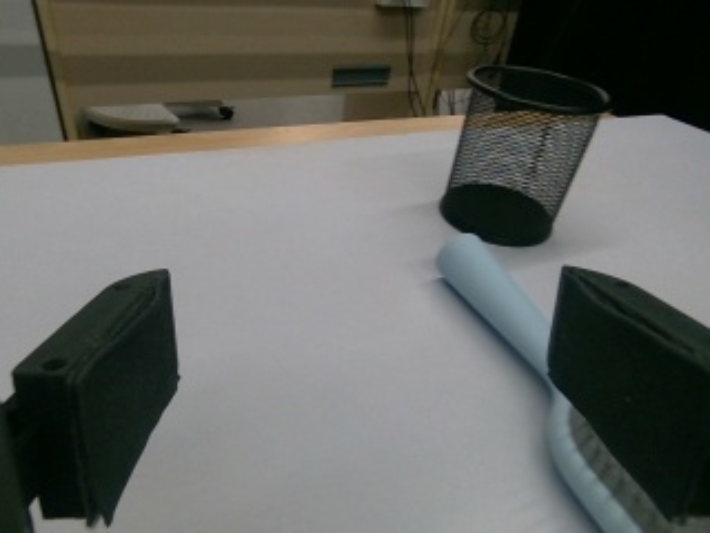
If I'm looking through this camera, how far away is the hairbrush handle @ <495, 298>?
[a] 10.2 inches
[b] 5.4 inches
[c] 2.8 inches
a
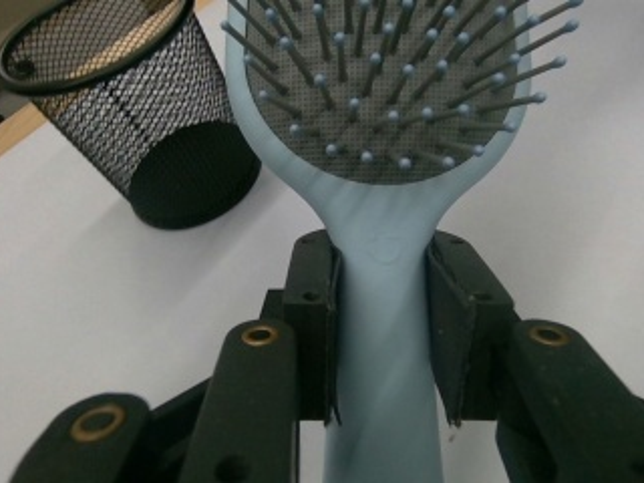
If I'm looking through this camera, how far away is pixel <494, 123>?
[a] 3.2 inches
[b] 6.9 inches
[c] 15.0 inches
a
